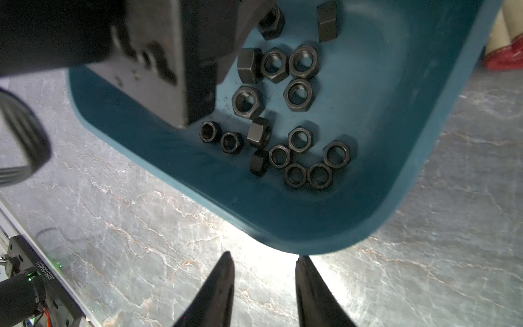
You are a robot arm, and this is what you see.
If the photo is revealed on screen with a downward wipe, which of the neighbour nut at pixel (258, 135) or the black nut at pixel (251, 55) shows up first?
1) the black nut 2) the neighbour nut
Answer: 1
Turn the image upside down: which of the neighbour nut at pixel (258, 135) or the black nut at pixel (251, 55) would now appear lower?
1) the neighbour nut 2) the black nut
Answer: 2
